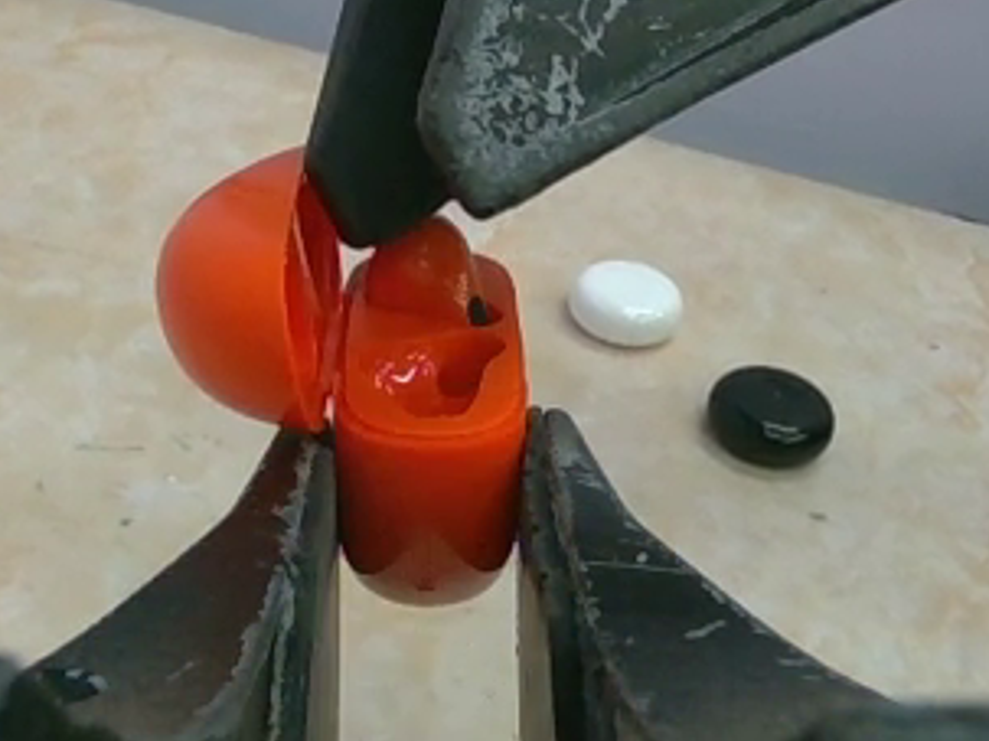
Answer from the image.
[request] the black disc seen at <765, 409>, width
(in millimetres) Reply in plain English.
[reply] The black disc seen at <765, 409> measures 47 millimetres across.
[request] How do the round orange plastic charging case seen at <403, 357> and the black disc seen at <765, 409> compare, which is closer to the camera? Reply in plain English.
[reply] The round orange plastic charging case seen at <403, 357> and the black disc seen at <765, 409> differ in depth, and the closer of them is the round orange plastic charging case.
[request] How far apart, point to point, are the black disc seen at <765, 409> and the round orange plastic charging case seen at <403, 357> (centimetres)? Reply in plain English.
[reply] The direct distance between the black disc seen at <765, 409> and the round orange plastic charging case seen at <403, 357> works out to 38.4 centimetres.
